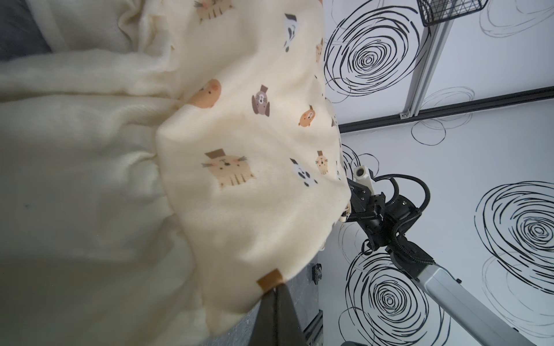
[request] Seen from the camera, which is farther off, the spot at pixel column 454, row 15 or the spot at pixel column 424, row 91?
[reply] The spot at pixel column 424, row 91
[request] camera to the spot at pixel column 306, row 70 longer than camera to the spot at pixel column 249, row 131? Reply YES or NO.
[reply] YES
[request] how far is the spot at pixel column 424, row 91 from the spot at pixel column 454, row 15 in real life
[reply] 11.3 inches
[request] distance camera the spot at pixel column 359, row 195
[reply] 17.4 inches
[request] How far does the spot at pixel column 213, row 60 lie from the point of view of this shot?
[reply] 5.1 inches
